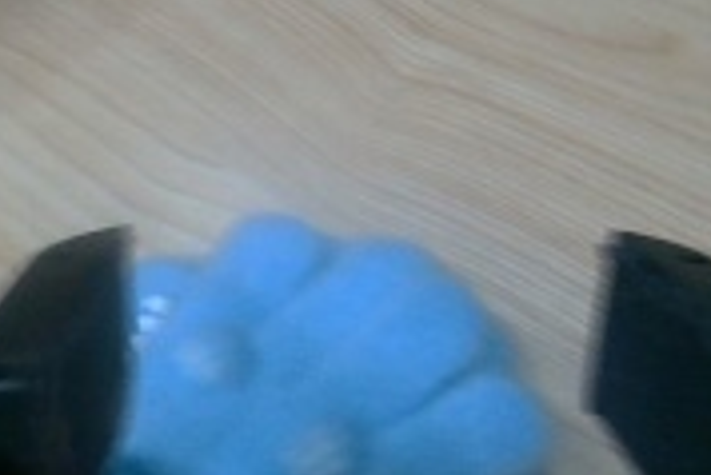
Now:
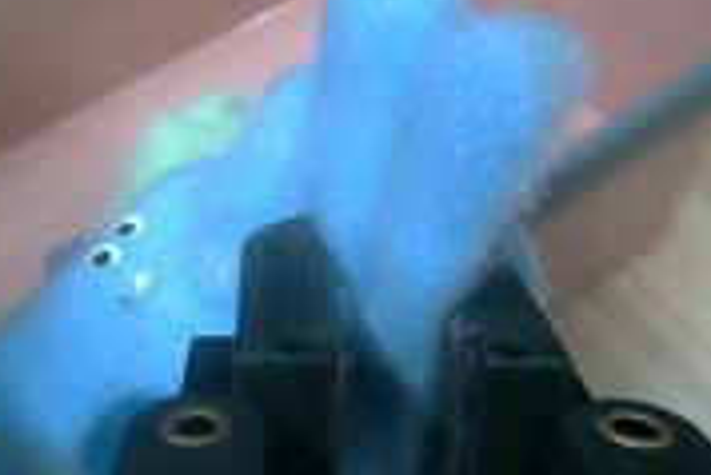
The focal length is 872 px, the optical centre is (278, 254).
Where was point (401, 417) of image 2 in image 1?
moved
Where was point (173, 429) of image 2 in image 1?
on the gripper
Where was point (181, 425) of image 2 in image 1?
on the gripper
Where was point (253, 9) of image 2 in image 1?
out of view
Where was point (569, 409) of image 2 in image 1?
on the gripper
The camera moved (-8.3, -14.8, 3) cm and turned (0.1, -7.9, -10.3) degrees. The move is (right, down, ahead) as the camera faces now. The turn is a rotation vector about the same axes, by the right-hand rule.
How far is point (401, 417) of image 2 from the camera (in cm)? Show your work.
Same point in image 1: it moved, so can't triangulate
Depth by eye ≈ 8.4 cm
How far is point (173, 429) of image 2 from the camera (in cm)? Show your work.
Same point in image 1: it moves with the camera, so can't triangulate
Depth by eye ≈ 6.7 cm
